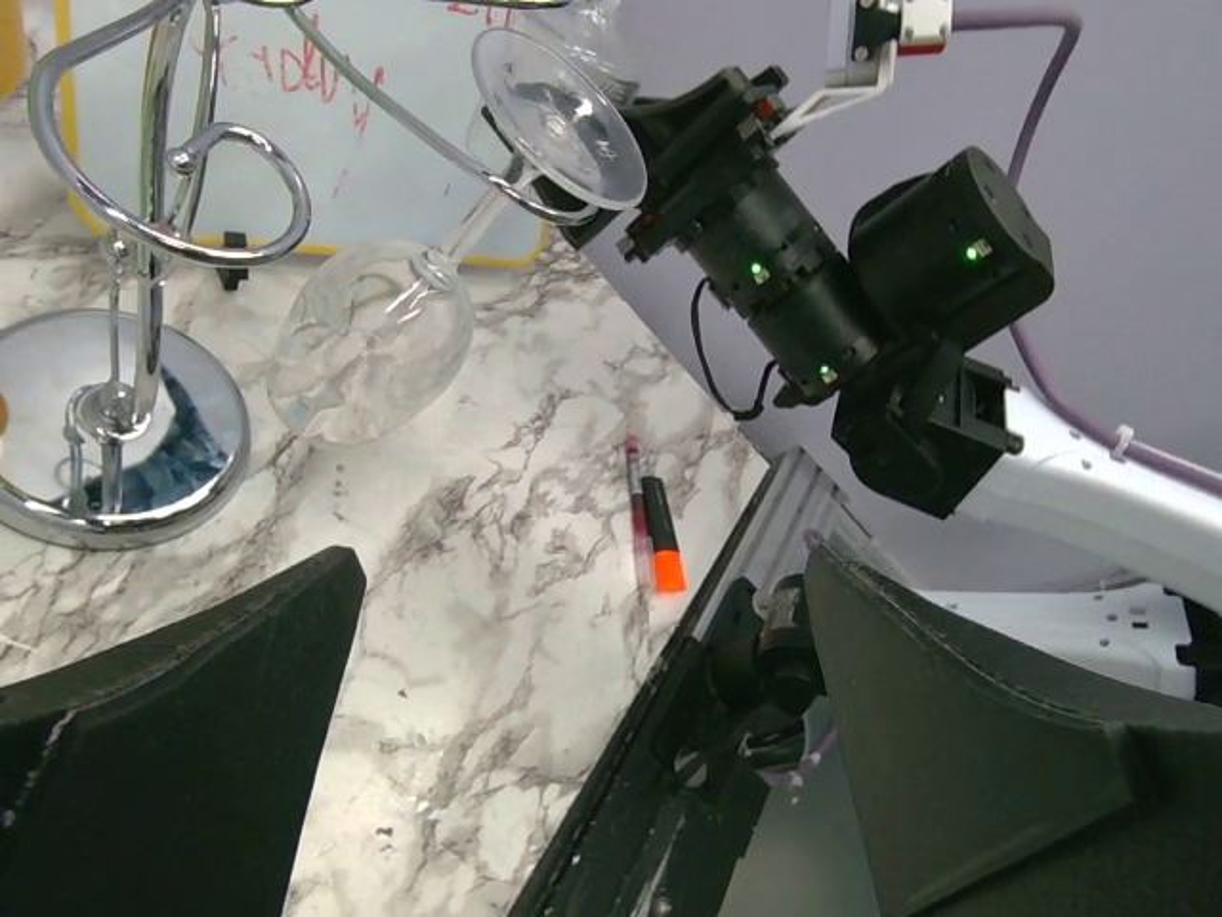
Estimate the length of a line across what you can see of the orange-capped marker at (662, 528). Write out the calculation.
Real size ≈ 10.3 cm
Opposite edges: (656, 479), (672, 592)
Apparent size = √((672 - 656)² + (592 - 479)²) = 114 px
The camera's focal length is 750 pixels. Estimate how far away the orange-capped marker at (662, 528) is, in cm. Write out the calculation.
Depth = focal length · real size / apparent size = 750 · 10.3 / 114 = 67.8 cm
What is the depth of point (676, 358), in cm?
82.9
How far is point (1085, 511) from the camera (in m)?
0.36
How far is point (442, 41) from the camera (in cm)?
53.0
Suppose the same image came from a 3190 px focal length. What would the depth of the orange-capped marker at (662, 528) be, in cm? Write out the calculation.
Depth = focal length · real size / apparent size = 3190 · 10.3 / 114 = 288.2 cm
